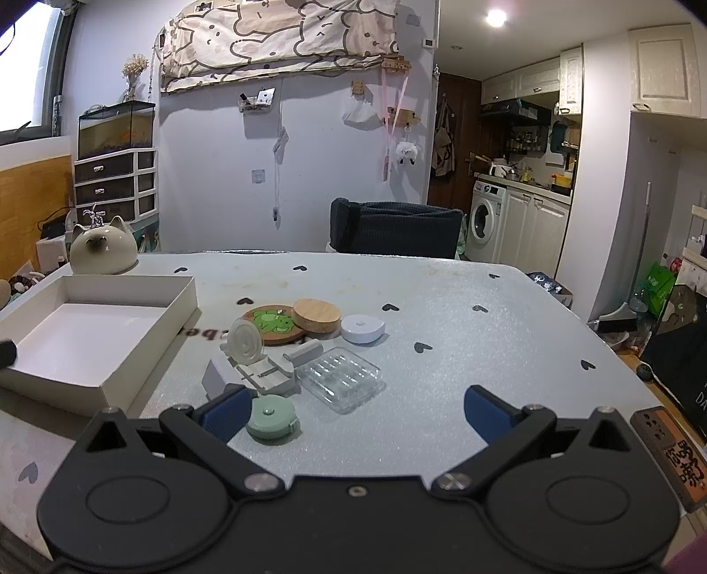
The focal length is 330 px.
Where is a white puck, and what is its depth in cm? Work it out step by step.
Pixel: (359, 330)
Endpoints: (340, 329), (384, 329)
Apparent size = 384 - 340 = 44 px
Physical size ≈ 5.8 cm
Distance = focal length * physical size / apparent size = 330 * 5.8 / 44 = 43.5 cm
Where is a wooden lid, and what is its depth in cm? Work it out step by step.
Pixel: (315, 315)
Endpoints: (293, 313), (339, 319)
Apparent size = sqrt((339 - 293)^2 + (319 - 313)^2) = 46 px
Physical size ≈ 6.4 cm
Distance = focal length * physical size / apparent size = 330 * 6.4 / 46 = 45.9 cm
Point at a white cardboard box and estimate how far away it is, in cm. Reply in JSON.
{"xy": [89, 337], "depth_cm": 36.0}
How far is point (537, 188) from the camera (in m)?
2.009
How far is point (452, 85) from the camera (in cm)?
273.8
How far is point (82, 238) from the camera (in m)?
0.512
